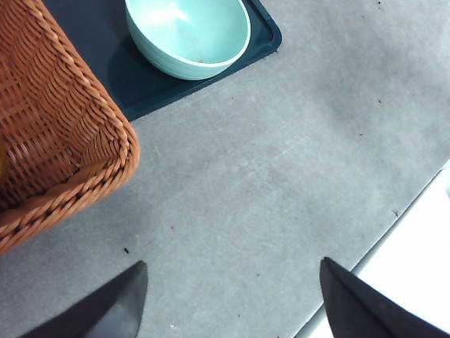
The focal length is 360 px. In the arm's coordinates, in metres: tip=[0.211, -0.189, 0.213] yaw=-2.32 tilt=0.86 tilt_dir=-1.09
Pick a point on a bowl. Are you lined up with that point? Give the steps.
Bowl: pixel (192, 35)
Where the gripper would land, going straight down: (149, 317)
Offset right in the image ≈ 0.015 m
Offset up in the image ≈ 0.290 m
Image right, in the arm's axes = (cos(yaw), sin(yaw)) = (cos(-2.32), sin(-2.32)) = (-0.681, -0.732)
Image up, in the arm's axes = (-sin(yaw), cos(yaw)) = (0.732, -0.681)
Move = offset right × image right + offset up × image up = 0.015 × (-0.681, -0.732) + 0.290 × (0.732, -0.681) = (0.202, -0.208) m
Goal = tip + move = (0.211, -0.189) + (0.202, -0.208) = (0.413, -0.397) m
Distance to move = √(0.202² + (-0.208)²) = 0.290 m
Lined up (within 0.02 m)? 0.290 ≥ 0.02, so no
